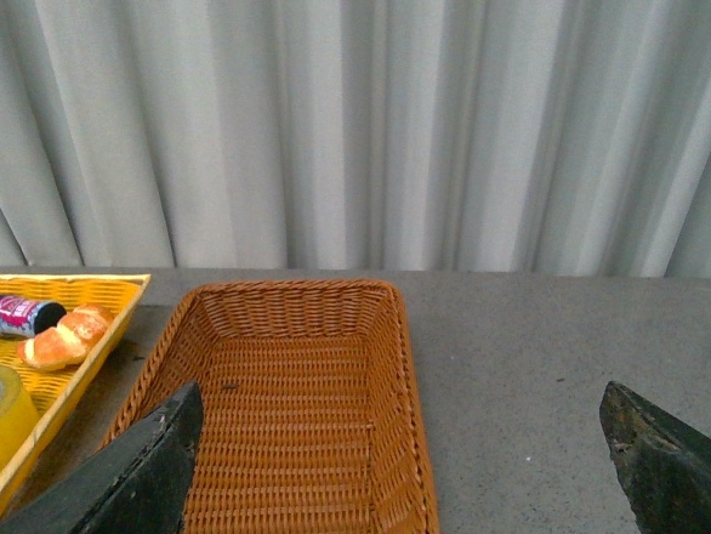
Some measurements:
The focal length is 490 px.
the tape horizontal offset from tool tip: left 29 centimeters
forward reach from fingertips to the tape: 21 centimeters
